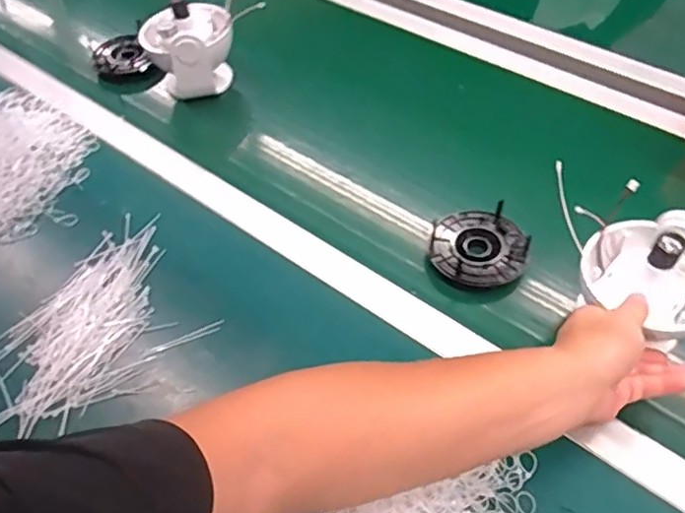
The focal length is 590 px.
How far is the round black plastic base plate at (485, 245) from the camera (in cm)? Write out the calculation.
Endpoints: (428, 245), (530, 245)
Physical span ~ 10.7 cm
Apparent span = 530 - 428 = 102 px
Depth = focal length * physical span / apparent span = 590 * 10.7 / 102 = 61.9 cm
